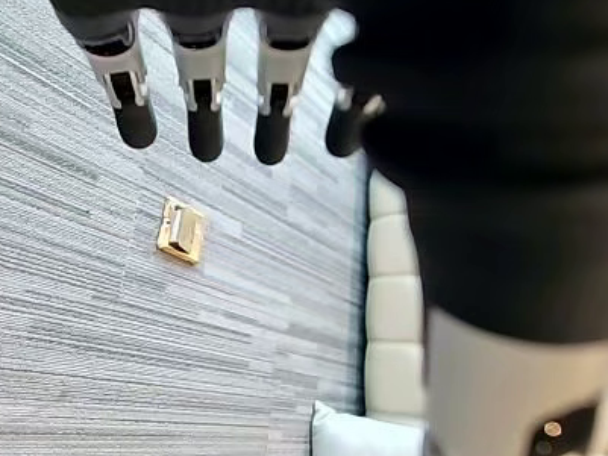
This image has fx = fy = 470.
- Using depth, how far is pixel x=144, y=129 from pixel x=458, y=232?
- roughly 14.2 centimetres
- dist pixel x=431, y=368 to pixel x=158, y=28?
- roughly 87.2 centimetres
- Nearer to camera: pixel x=504, y=417, or pixel x=363, y=200?
- pixel x=504, y=417
- How far does pixel x=431, y=368 lie from the point of view of this shot?
- roughly 10.4 centimetres
